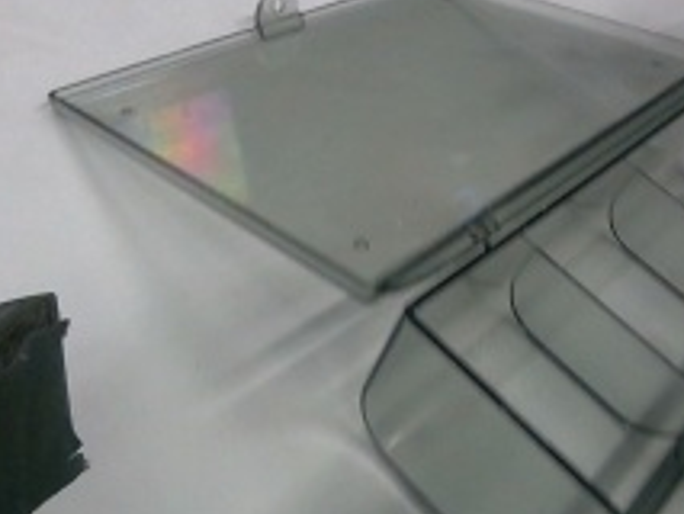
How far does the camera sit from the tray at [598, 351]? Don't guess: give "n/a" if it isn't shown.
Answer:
Around 0.196 meters.
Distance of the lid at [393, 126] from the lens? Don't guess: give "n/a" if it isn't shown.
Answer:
0.240 meters or so.
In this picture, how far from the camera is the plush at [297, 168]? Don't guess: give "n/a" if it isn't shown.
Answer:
n/a
